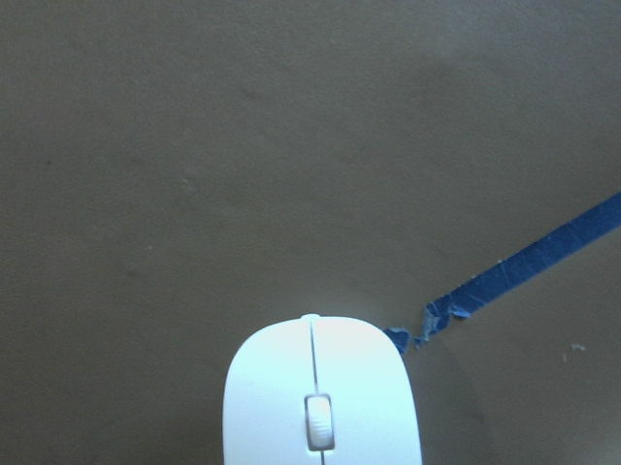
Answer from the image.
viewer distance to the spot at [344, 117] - 13.9 cm
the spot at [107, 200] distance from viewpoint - 14.1 cm
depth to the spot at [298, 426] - 12.7 cm
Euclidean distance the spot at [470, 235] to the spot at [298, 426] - 7.8 cm
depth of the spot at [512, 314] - 14.7 cm
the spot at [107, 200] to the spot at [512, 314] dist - 13.4 cm
